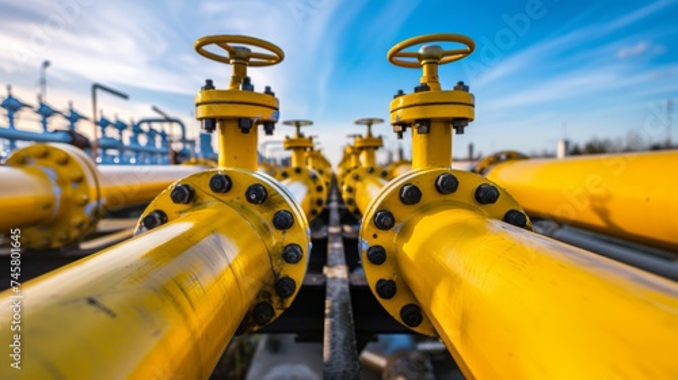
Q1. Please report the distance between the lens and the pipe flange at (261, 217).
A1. 1.49 m

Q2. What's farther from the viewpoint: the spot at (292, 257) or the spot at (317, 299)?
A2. the spot at (317, 299)

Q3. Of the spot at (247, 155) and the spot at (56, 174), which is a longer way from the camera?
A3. the spot at (56, 174)

